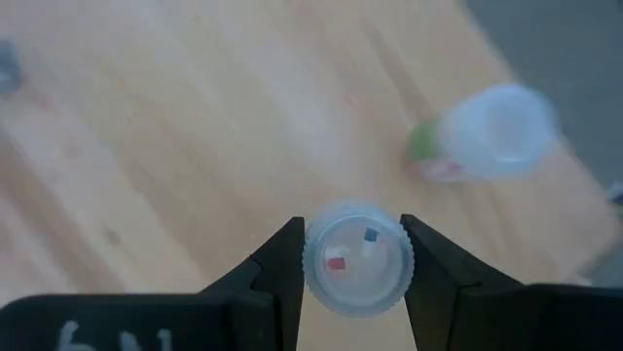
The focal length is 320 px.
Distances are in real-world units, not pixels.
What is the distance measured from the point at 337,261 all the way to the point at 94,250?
0.979ft

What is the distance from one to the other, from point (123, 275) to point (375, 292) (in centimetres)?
29.1

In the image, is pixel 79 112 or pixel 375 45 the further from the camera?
pixel 79 112

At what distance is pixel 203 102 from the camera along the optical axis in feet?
0.530

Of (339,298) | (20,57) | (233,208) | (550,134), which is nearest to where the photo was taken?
(339,298)

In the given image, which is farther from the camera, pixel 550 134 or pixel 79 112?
pixel 79 112

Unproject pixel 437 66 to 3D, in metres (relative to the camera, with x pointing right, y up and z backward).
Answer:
(0.066, 0.059, -0.169)

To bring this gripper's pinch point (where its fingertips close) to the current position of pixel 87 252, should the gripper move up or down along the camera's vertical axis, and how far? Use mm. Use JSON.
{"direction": "down", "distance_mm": 51}

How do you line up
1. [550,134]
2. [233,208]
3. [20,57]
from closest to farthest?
[550,134] → [233,208] → [20,57]

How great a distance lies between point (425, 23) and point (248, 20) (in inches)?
3.73

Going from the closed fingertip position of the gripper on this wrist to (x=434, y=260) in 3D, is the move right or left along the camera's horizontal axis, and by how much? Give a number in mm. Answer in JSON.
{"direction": "right", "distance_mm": 18}

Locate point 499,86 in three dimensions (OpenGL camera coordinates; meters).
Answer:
(0.101, 0.049, -0.171)

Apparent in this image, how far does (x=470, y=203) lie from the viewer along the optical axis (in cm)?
16.6

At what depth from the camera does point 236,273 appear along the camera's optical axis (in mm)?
64

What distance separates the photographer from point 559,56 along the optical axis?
1.005 metres

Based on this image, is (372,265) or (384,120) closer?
(372,265)

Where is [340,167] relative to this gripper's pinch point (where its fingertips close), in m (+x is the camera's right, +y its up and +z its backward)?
(0.003, 0.024, -0.054)

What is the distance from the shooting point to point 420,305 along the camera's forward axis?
0.256 feet

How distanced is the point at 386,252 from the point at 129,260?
28.9 centimetres

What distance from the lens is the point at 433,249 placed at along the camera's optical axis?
0.261ft

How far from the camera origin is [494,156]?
106 millimetres

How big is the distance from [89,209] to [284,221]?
0.238 m

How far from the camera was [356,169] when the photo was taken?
0.537 feet

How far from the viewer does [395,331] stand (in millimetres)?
305

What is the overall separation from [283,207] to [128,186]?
21.1cm

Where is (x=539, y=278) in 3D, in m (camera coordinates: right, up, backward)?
(0.120, -0.054, -0.167)

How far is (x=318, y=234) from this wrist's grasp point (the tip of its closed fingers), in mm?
23
